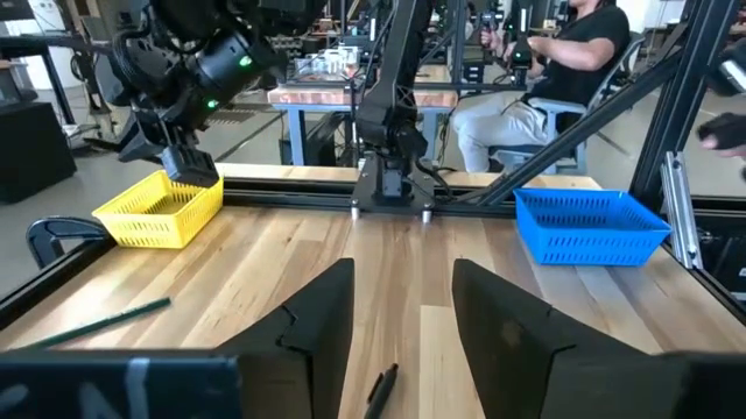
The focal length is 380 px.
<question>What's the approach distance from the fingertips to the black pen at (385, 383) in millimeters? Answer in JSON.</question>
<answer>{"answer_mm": 145}</answer>
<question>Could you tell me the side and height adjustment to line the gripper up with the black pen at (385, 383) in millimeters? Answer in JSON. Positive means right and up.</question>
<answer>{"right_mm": -3, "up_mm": -181}</answer>
